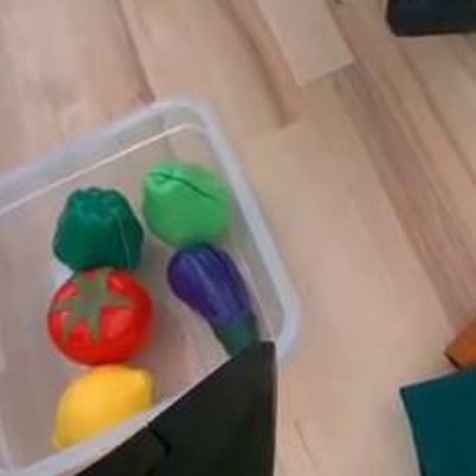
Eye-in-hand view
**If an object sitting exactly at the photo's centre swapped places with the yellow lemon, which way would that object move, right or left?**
left

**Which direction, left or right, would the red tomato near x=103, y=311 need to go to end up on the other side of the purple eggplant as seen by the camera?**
right

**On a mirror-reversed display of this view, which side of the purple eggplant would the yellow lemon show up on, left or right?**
right

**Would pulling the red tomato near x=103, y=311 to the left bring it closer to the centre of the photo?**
no

